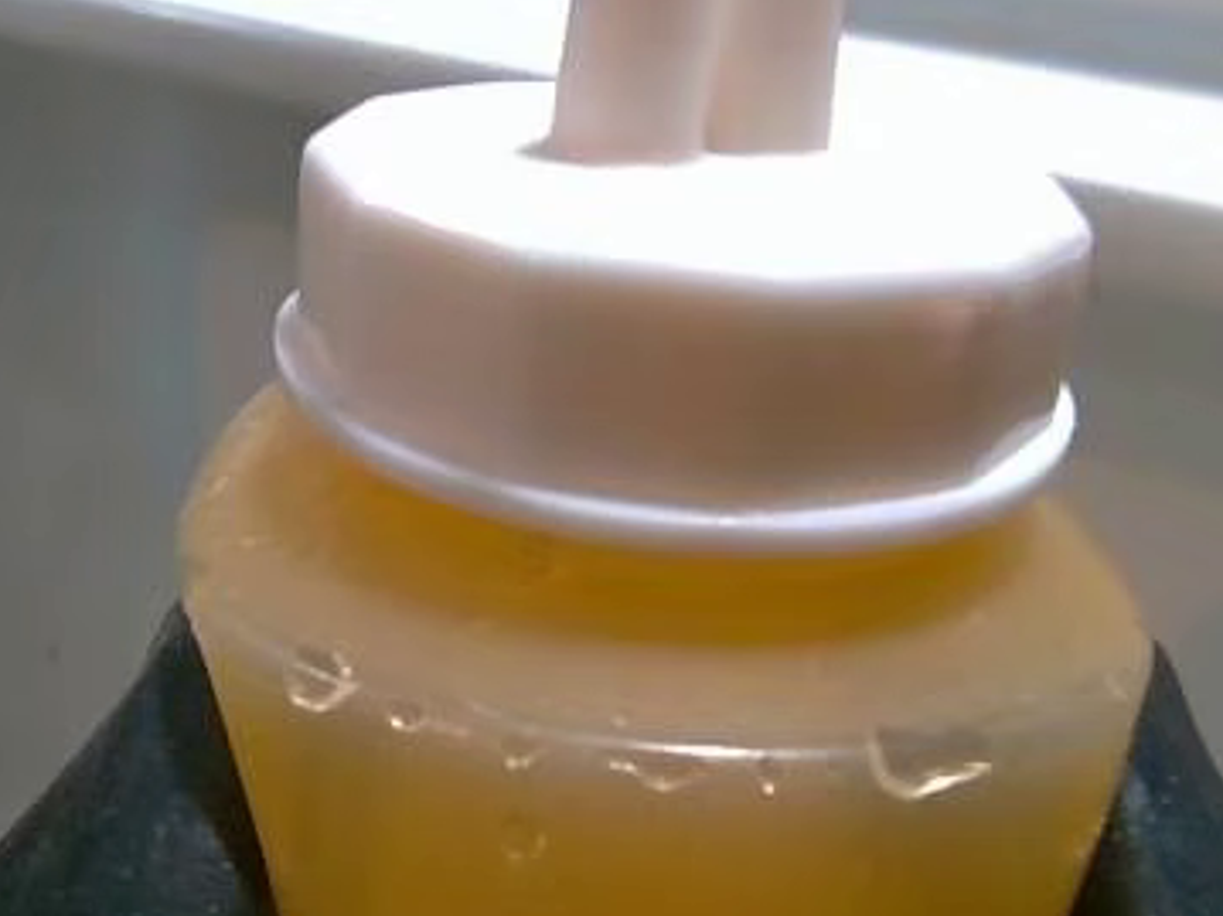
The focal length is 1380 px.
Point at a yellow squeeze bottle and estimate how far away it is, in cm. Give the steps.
Pixel: (574, 563)
Edge pixels: (193, 614), (1042, 486)
Size in the image = √((1042 - 193)² + (614 - 486)²) = 859 px
True size ≈ 3.9 cm
Depth = focal length · true size / size in the image = 1380 · 3.9 / 859 = 6.3 cm
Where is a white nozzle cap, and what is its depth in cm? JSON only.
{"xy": [587, 325], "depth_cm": 5.5}
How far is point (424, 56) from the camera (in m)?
0.161
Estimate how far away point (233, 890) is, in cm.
6.0
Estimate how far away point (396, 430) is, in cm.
6.1
